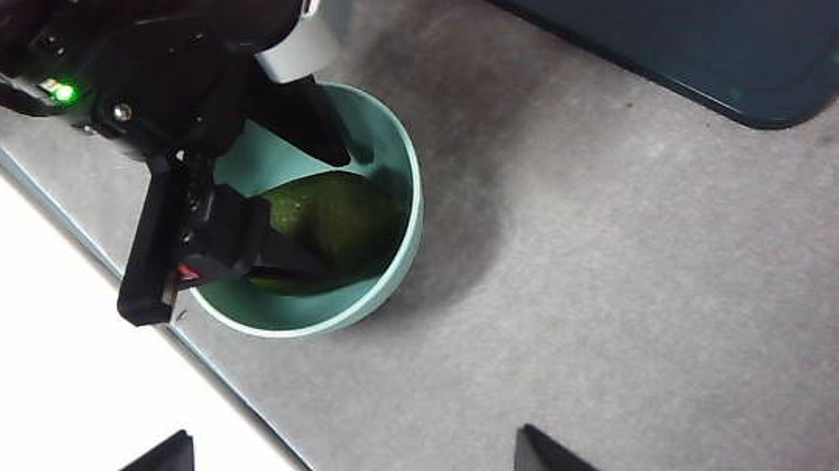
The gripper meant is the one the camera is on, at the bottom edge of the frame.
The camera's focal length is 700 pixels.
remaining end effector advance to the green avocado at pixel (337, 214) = 19 cm
